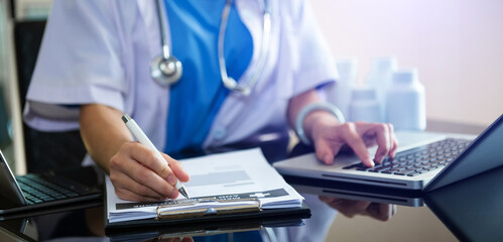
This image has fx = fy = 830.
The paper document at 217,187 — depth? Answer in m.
Approximately 0.986 metres.
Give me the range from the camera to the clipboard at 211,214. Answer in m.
Roughly 0.892 metres from the viewpoint.
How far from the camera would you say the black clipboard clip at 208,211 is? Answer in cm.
Roughly 88.7 centimetres.
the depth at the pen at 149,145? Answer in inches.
That's 38.0 inches.
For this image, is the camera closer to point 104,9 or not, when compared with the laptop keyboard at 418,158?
No
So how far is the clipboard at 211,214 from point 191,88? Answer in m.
About 0.494 metres apart.
